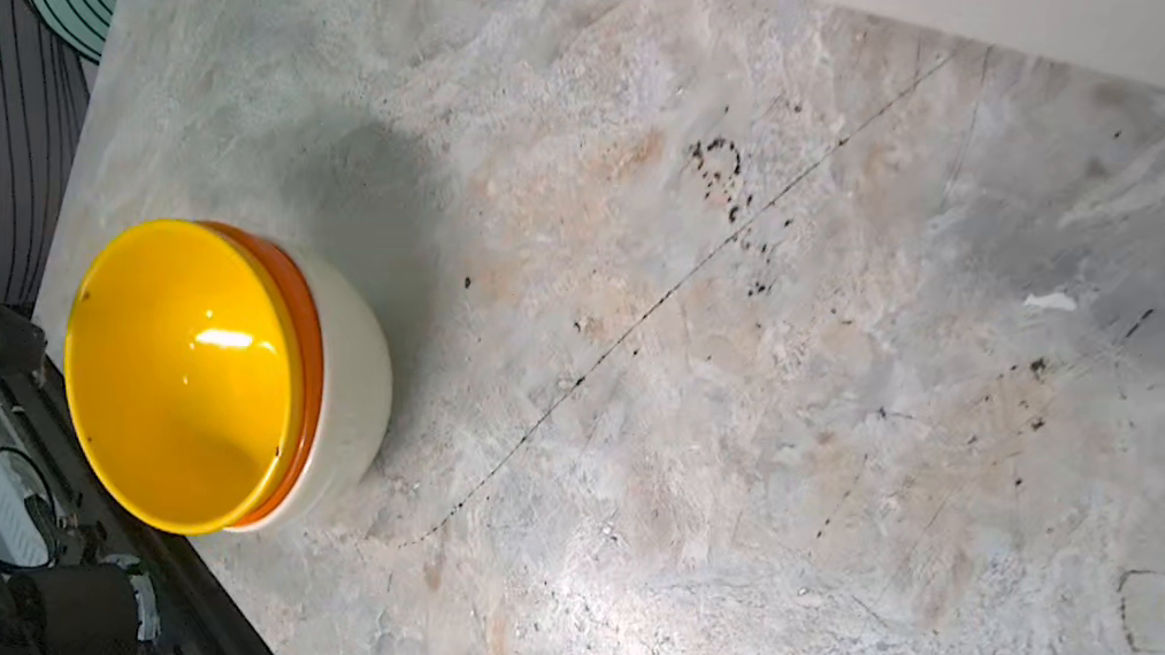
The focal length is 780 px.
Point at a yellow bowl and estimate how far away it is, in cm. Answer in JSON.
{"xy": [181, 363], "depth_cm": 33.3}
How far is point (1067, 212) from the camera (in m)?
0.204
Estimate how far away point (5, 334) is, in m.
0.281
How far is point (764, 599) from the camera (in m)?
0.248
